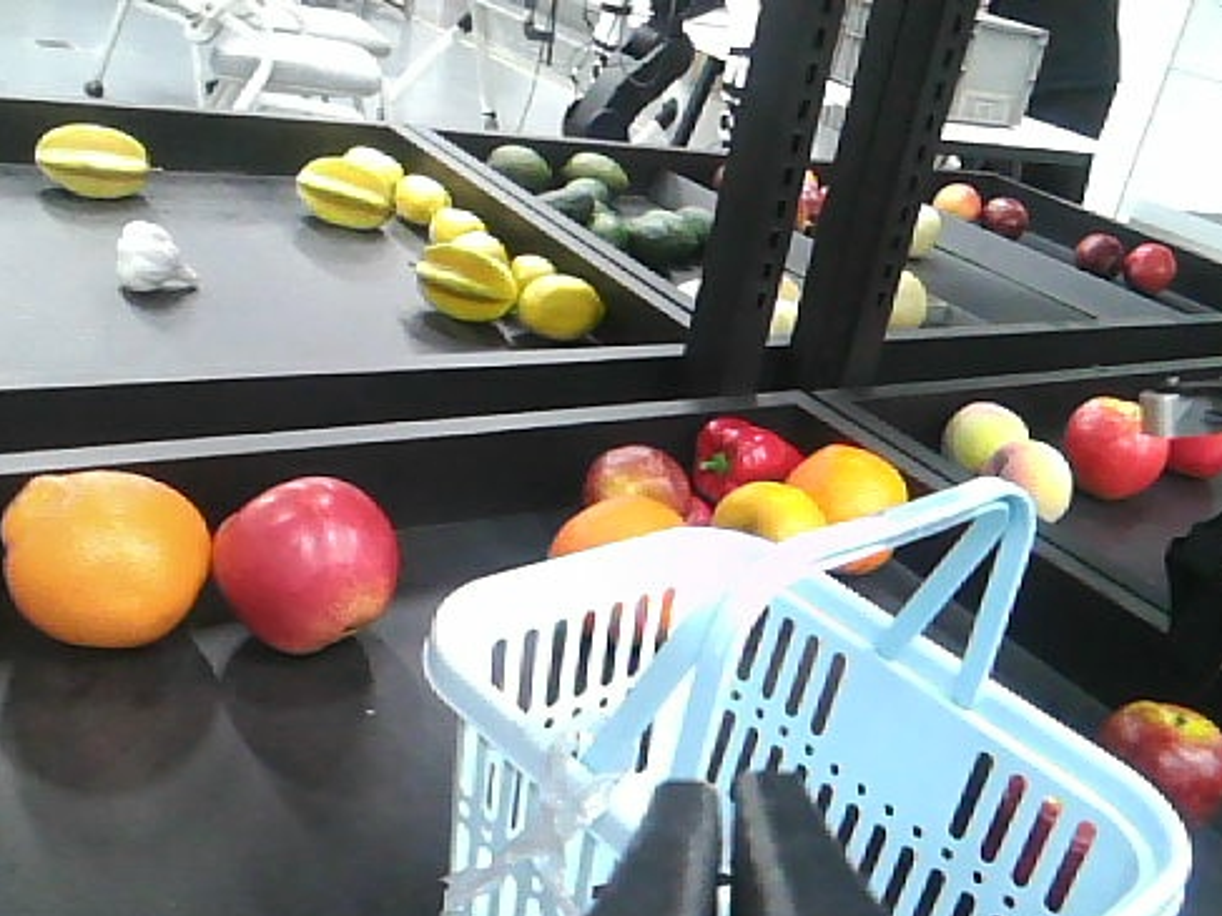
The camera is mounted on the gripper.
[request] If this photo were rotated 90 degrees clockwise, would the handle end up above or below the red apple?
[reply] Below
[request] If paper is unrolled rightward across the image from beyond both, which of the red pepper near (738, 452) or the handle vanishes under it first?
[reply] The red pepper
[request] If the red pepper near (738, 452) were moved halfway toward the red apple, would it then be left of the red apple in the camera's view?
[reply] No
[request] Suppose a depth sensor's output is colored so far things are bright and near things are dark. Which of the red pepper near (738, 452) or the handle shows up brighter?
[reply] The red pepper
